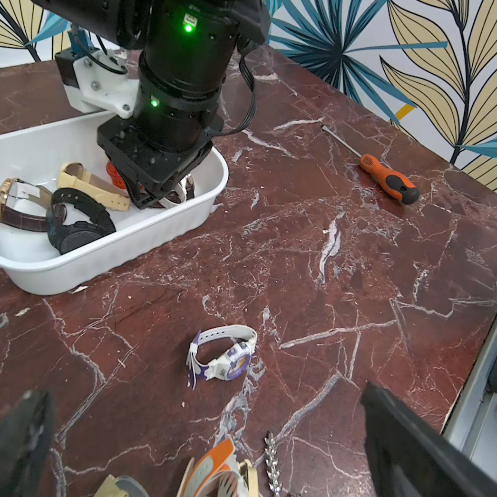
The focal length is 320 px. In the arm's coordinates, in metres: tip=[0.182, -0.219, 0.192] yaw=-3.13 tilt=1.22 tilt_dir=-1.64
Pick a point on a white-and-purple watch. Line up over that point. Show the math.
White-and-purple watch: at (226, 354)
Going straight down, the gripper lands at: (154, 480)
Gap right in the image ≈ 0.049 m
Gap up in the image ≈ 0.075 m
Image right, in the arm's axes = (cos(yaw), sin(yaw)) = (cos(-3.13), sin(-3.13)) = (-1.000, -0.012)
Image up, in the arm's axes = (-sin(yaw), cos(yaw)) = (0.012, -1.000)
Move = gap right · image right + gap up · image up = 0.049 · (-1.000, -0.012) + 0.075 · (0.012, -1.000) = (-0.048, -0.076) m
Goal = tip + move = (0.182, -0.219) + (-0.048, -0.076) = (0.134, -0.295) m
Length of the move = √((-0.048)² + (-0.076)²) = 0.090 m
Lined up before moving (within 0.02 m)? 0.090 ≥ 0.02, so no
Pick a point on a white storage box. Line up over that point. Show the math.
White storage box: at (137, 248)
Going straight down, the gripper lands at: (154, 480)
Gap right in the image ≈ -0.037 m
Gap up in the image ≈ 0.168 m
Image right, in the arm's axes = (cos(yaw), sin(yaw)) = (cos(-3.13), sin(-3.13)) = (-1.000, -0.012)
Image up, in the arm's axes = (-sin(yaw), cos(yaw)) = (0.012, -1.000)
Move = gap right · image right + gap up · image up = -0.037 · (-1.000, -0.012) + 0.168 · (0.012, -1.000) = (0.039, -0.168) m
Goal = tip + move = (0.182, -0.219) + (0.039, -0.168) = (0.221, -0.387) m
Length of the move = √(0.039² + (-0.168)²) = 0.172 m
Lined up before moving (within 0.02 m)? 0.172 ≥ 0.02, so no
